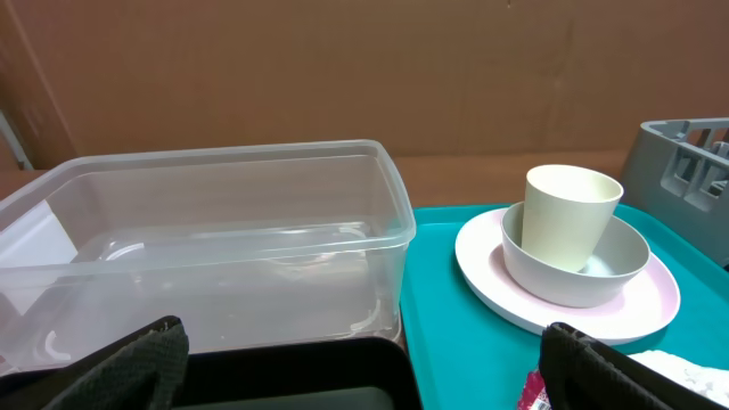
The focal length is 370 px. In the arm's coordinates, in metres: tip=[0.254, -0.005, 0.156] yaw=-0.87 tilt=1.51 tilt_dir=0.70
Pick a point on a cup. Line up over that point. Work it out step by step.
Cup: pixel (555, 227)
Spot straight below the gripper: below the picture
Offset right in the picture ~ 0.163 m
Offset up in the picture ~ 0.199 m
Picture right, in the arm's axes = (cos(yaw), sin(yaw)) = (cos(-0.87), sin(-0.87)) = (0.645, -0.764)
Picture up, in the arm's axes = (-sin(yaw), cos(yaw)) = (0.764, 0.645)
Move = offset right * picture right + offset up * picture up = 0.163 * (0.645, -0.764) + 0.199 * (0.764, 0.645) = (0.257, 0.004) m
Target = tip + move = (0.254, -0.005) + (0.257, 0.004) = (0.511, -0.001) m
Distance to move = sqrt(0.257**2 + 0.004**2) = 0.257 m
Lined up to begin with (within 0.02 m)? 0.257 >= 0.02, so no
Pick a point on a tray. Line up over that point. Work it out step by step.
Tray: pixel (474, 354)
Spot straight below the gripper: below the picture
Offset right in the picture ~ 0.081 m
Offset up in the picture ~ 0.116 m
Picture right, in the arm's axes = (cos(yaw), sin(yaw)) = (cos(-0.87), sin(-0.87)) = (0.645, -0.764)
Picture up, in the arm's axes = (-sin(yaw), cos(yaw)) = (0.764, 0.645)
Move = offset right * picture right + offset up * picture up = 0.081 * (0.645, -0.764) + 0.116 * (0.764, 0.645) = (0.141, 0.013) m
Target = tip + move = (0.254, -0.005) + (0.141, 0.013) = (0.395, 0.008) m
Distance to move = sqrt(0.141**2 + 0.013**2) = 0.142 m
Lined up to begin with (within 0.02 m)? 0.142 >= 0.02, so no
